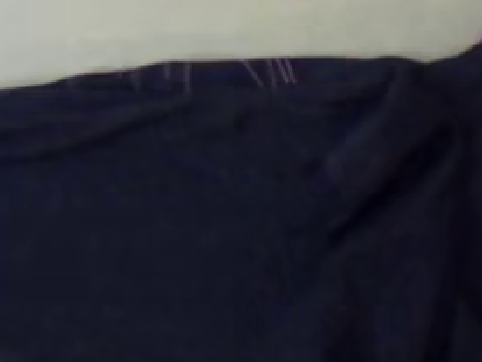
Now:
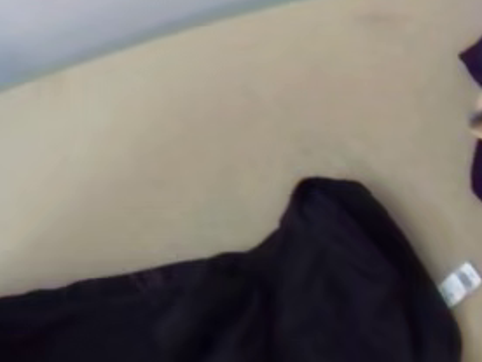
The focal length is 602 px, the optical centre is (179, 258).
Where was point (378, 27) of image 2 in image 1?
out of view
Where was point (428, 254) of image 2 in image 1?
out of view
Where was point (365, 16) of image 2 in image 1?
out of view
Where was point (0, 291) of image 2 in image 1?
[37, 51]
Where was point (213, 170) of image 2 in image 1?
out of view
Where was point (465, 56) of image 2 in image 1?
out of view
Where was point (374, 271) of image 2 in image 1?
out of view
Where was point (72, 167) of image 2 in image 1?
out of view
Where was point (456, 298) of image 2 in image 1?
out of view
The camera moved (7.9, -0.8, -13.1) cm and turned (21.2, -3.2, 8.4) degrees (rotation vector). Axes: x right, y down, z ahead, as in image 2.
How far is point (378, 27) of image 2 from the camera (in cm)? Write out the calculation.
Match in image 1: out of view, so can't triangulate
Estimated depth ≈ 42.5 cm
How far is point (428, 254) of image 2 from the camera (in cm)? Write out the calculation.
Match in image 1: out of view, so can't triangulate
Estimated depth ≈ 35.8 cm
